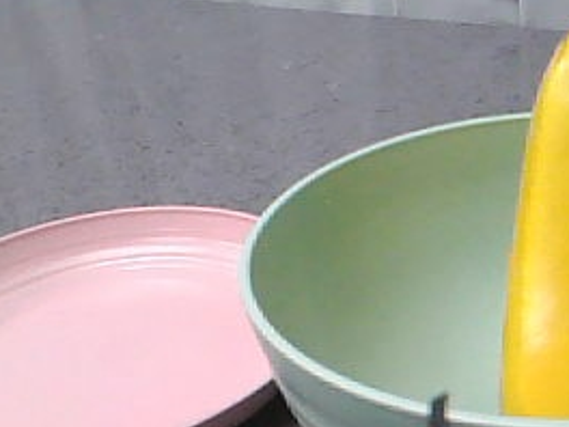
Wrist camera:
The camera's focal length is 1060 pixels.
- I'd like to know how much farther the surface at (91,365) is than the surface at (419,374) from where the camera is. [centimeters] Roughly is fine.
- 7 centimeters
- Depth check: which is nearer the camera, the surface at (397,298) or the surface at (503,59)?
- The surface at (397,298)
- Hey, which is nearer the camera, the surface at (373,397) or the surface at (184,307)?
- The surface at (373,397)
